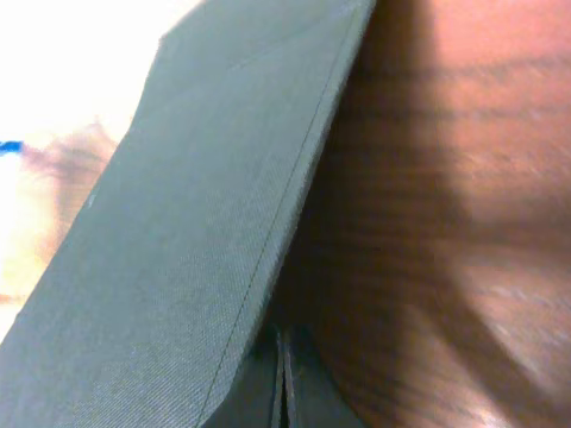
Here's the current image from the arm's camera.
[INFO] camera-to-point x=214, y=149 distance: 0.153 metres
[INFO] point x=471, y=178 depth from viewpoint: 0.106 metres
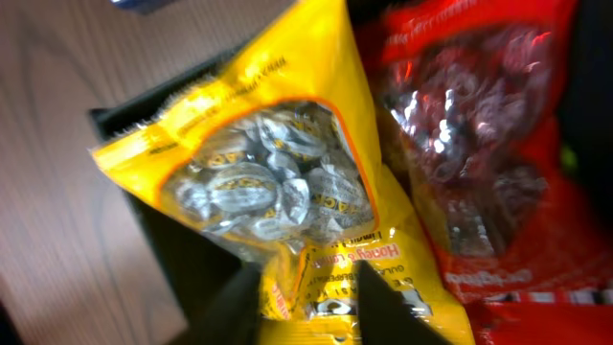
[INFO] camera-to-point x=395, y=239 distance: 0.124 metres
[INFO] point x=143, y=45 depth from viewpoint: 0.201 metres
